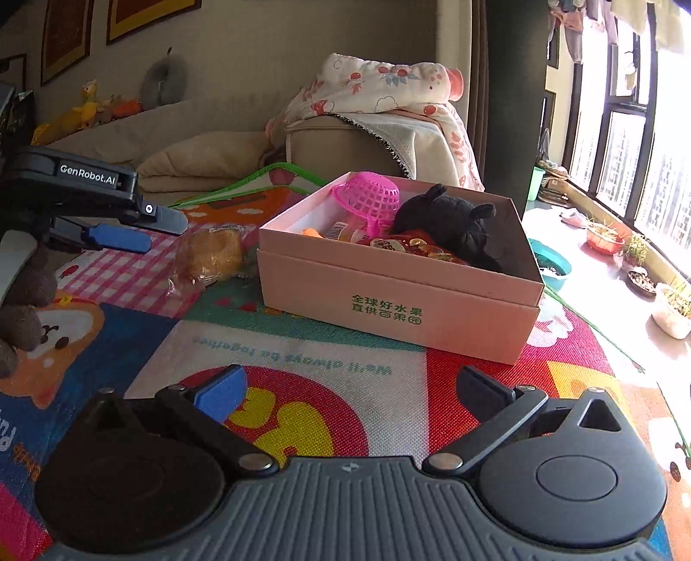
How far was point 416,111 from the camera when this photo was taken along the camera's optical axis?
1.606 feet

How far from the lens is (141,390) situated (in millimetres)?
173

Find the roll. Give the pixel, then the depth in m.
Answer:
[211,254], 0.258 m

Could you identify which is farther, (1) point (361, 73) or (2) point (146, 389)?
(1) point (361, 73)

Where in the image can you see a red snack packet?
(413, 246)

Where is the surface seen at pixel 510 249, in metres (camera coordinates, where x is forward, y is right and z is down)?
(0.271, 0.149, -0.039)

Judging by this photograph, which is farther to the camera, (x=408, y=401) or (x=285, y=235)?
(x=285, y=235)

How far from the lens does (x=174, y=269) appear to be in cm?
29.6

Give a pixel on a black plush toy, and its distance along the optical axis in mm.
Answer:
(454, 225), 261 mm

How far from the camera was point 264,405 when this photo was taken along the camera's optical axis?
6.93 inches

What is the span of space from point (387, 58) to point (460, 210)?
110.7cm

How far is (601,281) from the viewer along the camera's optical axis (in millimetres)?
1398

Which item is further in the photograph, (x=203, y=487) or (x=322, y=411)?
(x=322, y=411)

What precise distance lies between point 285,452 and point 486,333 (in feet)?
0.470

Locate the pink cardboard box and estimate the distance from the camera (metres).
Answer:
[397, 311], 0.211 metres

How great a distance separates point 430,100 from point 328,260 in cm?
42.7

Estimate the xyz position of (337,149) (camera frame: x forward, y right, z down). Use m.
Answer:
(0.451, -0.018, -0.214)

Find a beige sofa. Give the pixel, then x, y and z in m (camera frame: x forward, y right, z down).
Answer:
[342, 146], at (0.448, -0.012, -0.216)

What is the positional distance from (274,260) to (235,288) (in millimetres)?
73

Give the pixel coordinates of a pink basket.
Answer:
[369, 197]

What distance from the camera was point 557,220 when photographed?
7.029 ft

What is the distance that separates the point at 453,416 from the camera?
172mm

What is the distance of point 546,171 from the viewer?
2.621 metres
